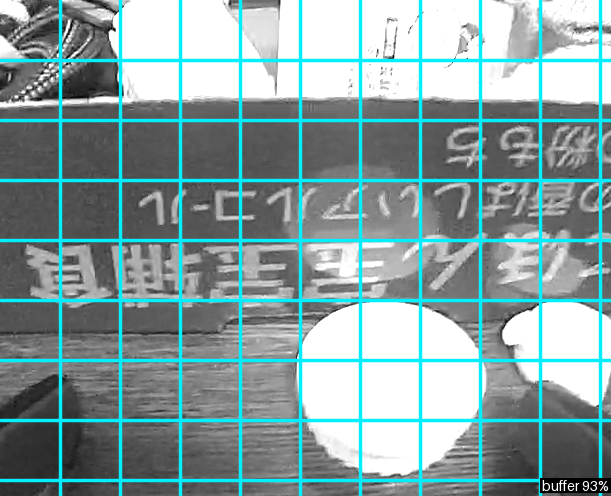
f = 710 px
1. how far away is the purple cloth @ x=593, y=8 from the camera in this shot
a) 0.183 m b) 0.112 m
a) 0.183 m
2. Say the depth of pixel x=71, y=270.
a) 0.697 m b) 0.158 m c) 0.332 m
b) 0.158 m
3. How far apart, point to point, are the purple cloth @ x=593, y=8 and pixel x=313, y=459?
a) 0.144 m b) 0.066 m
a) 0.144 m
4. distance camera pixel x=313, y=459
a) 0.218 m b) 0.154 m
b) 0.154 m
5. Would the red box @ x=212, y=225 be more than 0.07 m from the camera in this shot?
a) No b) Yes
b) Yes
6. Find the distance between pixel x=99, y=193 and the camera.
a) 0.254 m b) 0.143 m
b) 0.143 m
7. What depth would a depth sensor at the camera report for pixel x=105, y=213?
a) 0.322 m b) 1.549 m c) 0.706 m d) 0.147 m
d) 0.147 m
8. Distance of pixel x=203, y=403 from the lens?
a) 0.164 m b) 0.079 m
a) 0.164 m
